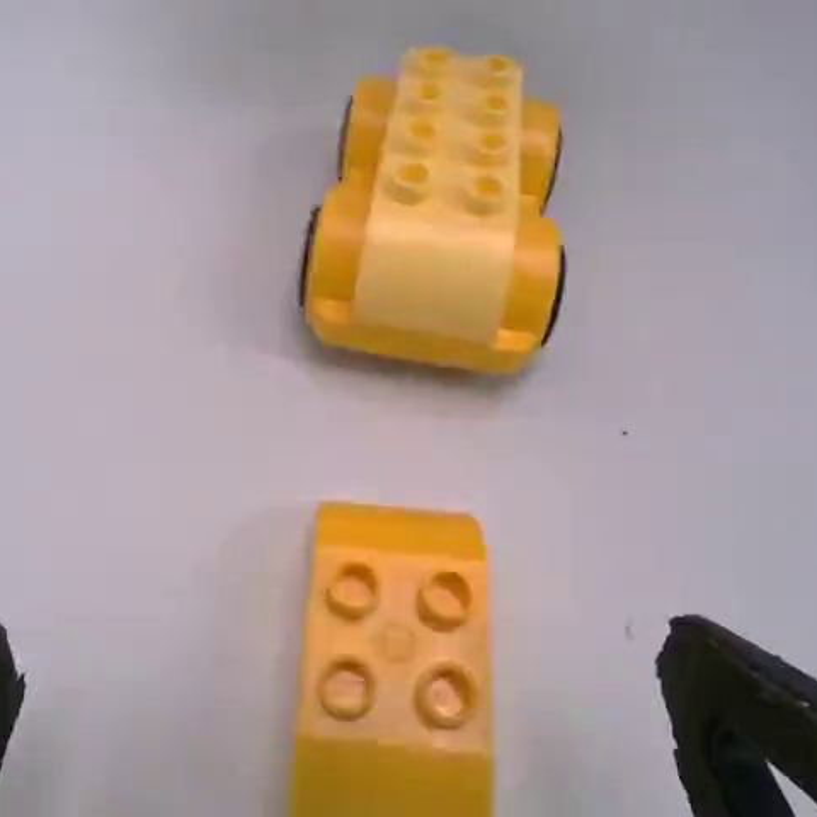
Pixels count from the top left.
- lateral correction for the loose yellow block seen at (399, 673): 1 cm right.
- the loose yellow block seen at (399, 673) distance from lens: 11 cm.
